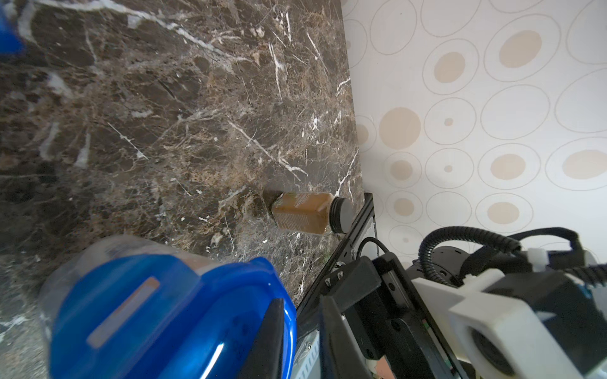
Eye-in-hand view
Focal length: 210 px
(1) Is the dark lid @ (340, 212) beyond where the jaws end up after a 0.25 m advance along their pointing direction?
A) Yes B) No
Solution: B)
(2) my fingertips and the small brown jar @ (308, 212): how far apart?
A) 0.07 m B) 0.11 m C) 0.18 m
Solution: C)
(3) With respect to the gripper, is the dark lid @ (340, 212) located on the left or on the right?
A) left B) right
Solution: B)
